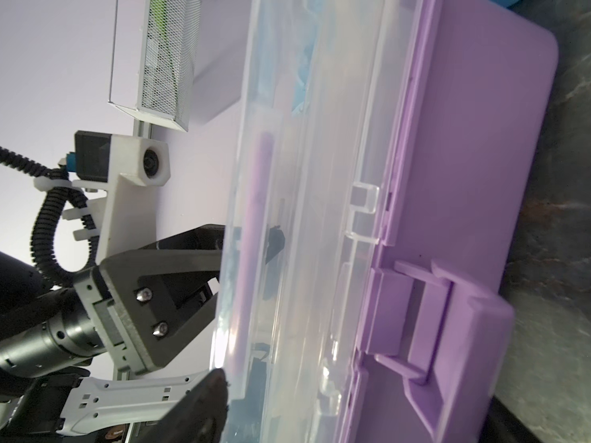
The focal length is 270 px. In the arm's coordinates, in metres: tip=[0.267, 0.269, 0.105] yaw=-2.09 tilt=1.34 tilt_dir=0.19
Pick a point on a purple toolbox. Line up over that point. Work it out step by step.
Purple toolbox: pixel (397, 93)
Going straight down, the gripper lands at: (530, 378)
Offset right in the picture: about 0.045 m, after correcting for the viewing angle (in raw pixels, the point is left of the landing spot)
Offset up in the picture: about 0.084 m
Picture right, in the arm's axes = (cos(yaw), sin(yaw)) = (cos(-2.09), sin(-2.09)) = (-0.496, -0.868)
Picture up, in the arm's axes = (-sin(yaw), cos(yaw)) = (0.868, -0.496)
Move = offset right * picture right + offset up * picture up = 0.045 * (-0.496, -0.868) + 0.084 * (0.868, -0.496) = (0.051, -0.081) m
Target = tip + move = (0.267, 0.269) + (0.051, -0.081) = (0.318, 0.188) m
Distance to move = sqrt(0.051^2 + (-0.081)^2) = 0.096 m
Lined up to begin with (within 0.02 m)? 0.096 >= 0.02, so no
